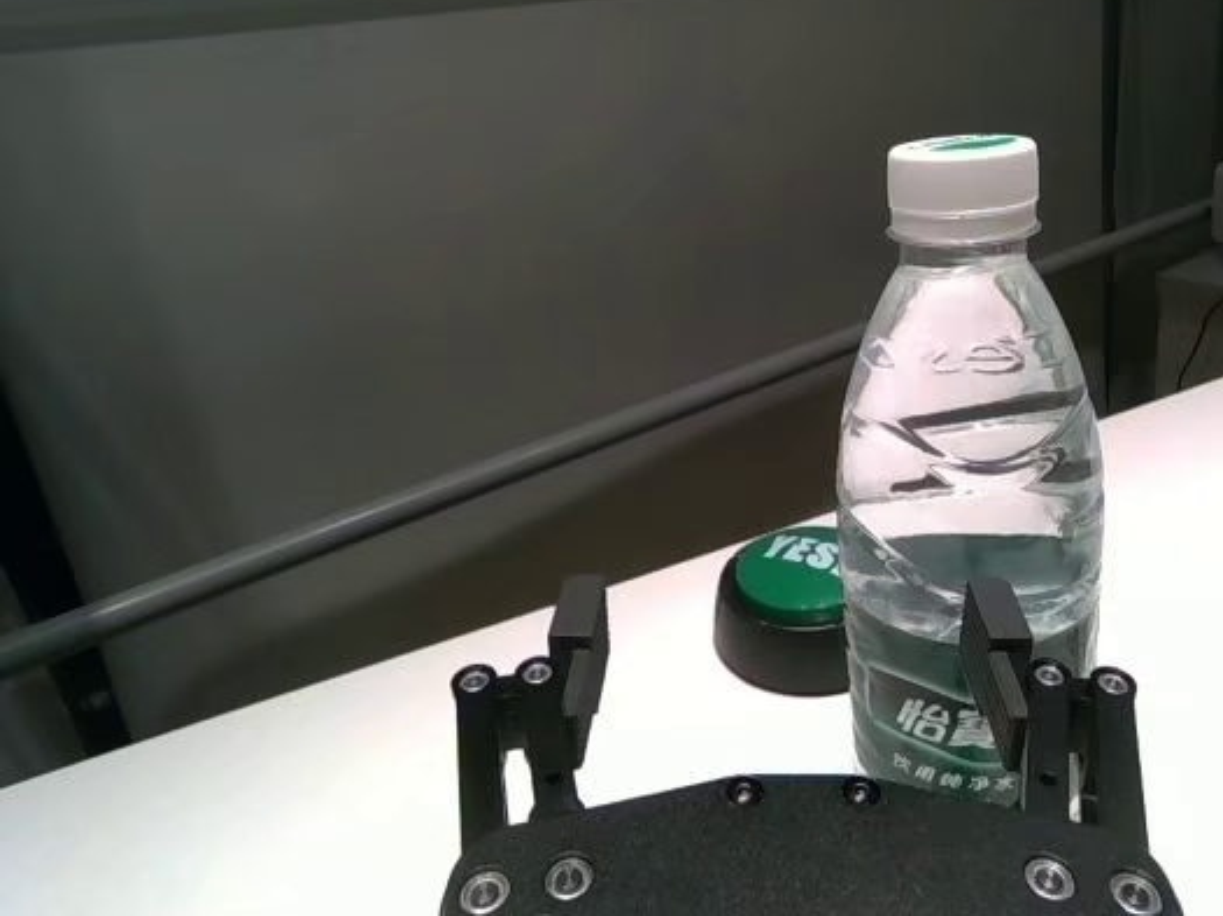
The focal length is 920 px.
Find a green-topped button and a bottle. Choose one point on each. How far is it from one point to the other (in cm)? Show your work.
Green-topped button: at (790, 602), depth ≈ 36.9 cm
Bottle: at (972, 474), depth ≈ 19.5 cm
Gap in the image plane ≈ 8.0 cm
Depth gap = 36.9 - 19.5 = 17.4 cm
Distance = sqrt(gap in the image plane^2 + depth gap^2) = sqrt(8.0^2 + 17.4^2) = 19.2 cm
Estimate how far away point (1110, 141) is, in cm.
132.5
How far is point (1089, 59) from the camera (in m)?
1.256
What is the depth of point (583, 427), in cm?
73.5
